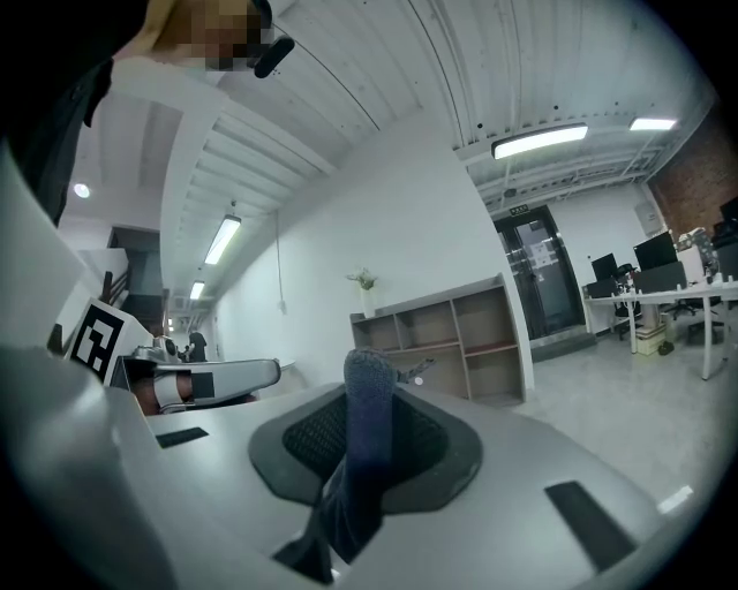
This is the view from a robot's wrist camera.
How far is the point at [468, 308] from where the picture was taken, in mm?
837 millimeters
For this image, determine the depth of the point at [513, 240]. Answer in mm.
2525 millimeters
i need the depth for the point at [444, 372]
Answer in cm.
88.1 centimeters
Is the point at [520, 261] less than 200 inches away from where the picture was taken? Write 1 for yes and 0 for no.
1
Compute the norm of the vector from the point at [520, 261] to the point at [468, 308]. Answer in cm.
274.2 centimeters
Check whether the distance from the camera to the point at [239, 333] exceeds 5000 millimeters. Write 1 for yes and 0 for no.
0
